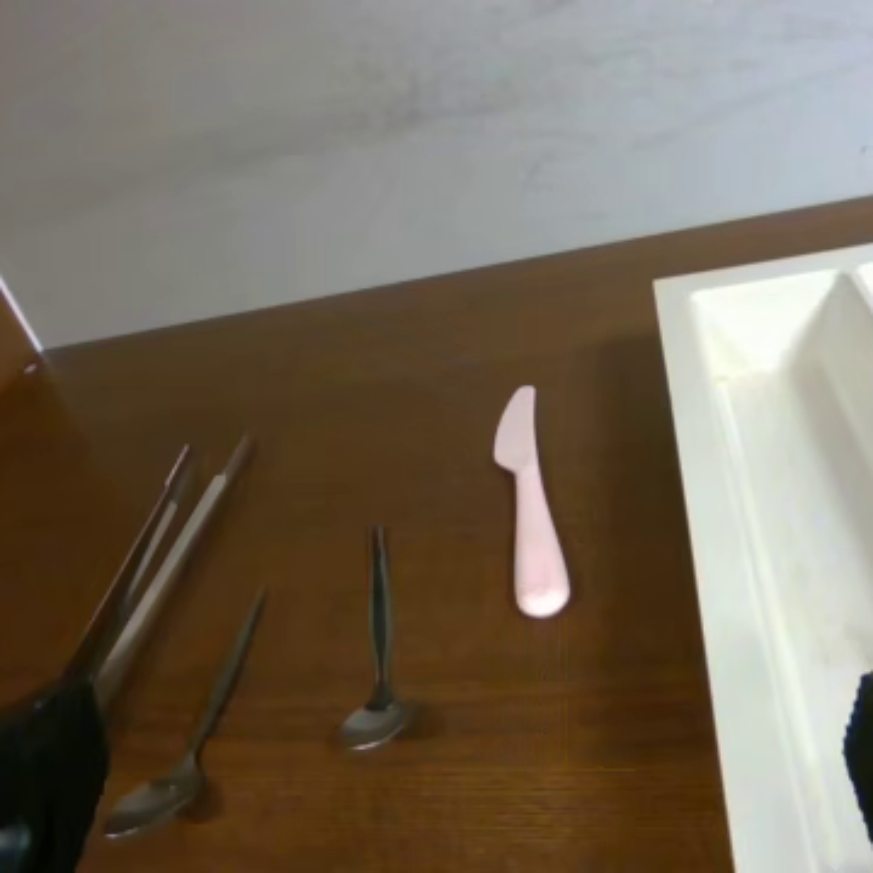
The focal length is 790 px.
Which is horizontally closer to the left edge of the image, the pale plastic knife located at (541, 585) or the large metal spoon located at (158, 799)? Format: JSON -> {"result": "the large metal spoon"}
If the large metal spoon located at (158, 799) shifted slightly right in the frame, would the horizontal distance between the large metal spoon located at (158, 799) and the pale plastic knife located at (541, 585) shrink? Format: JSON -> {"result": "yes"}
